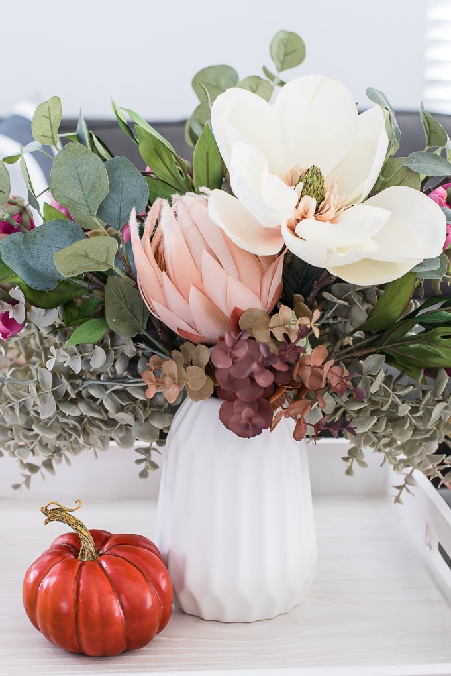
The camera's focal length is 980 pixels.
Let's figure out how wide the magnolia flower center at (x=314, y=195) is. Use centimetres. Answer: I'd estimate 5.0 centimetres.
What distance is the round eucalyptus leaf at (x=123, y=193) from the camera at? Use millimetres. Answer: It's roughly 834 millimetres from the lens.
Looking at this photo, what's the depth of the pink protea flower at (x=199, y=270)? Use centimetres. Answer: Its depth is about 81.3 centimetres.
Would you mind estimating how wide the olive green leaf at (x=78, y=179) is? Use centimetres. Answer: Just about 4.8 centimetres.
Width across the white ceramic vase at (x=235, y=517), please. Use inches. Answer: I'd say 5.9 inches.
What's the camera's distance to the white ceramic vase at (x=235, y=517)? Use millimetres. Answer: About 906 millimetres.
